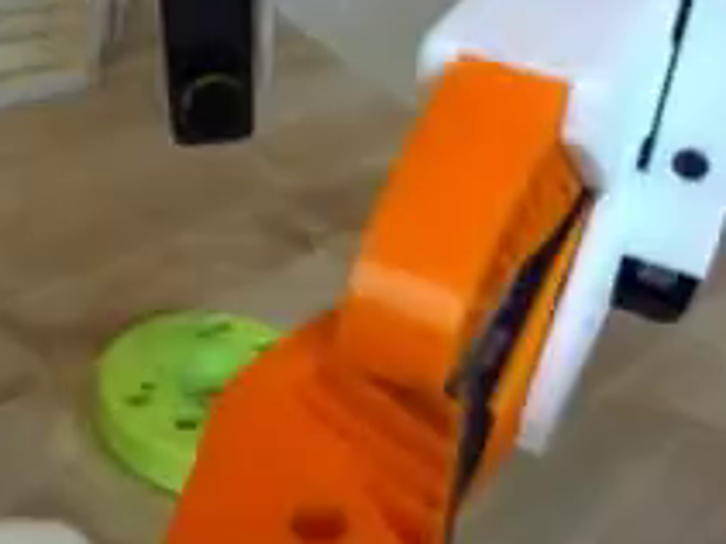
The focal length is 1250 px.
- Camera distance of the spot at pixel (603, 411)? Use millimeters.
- Depth: 522 mm.
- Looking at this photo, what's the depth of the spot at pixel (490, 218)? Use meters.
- It's roughly 0.172 m from the lens.
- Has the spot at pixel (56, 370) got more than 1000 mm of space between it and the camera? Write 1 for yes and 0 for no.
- 0
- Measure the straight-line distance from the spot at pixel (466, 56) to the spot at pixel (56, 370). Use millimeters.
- About 302 mm apart.
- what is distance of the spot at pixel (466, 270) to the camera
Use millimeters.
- Maybe 163 mm.
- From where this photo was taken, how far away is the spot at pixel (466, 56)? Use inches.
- The spot at pixel (466, 56) sits about 8.1 in away.
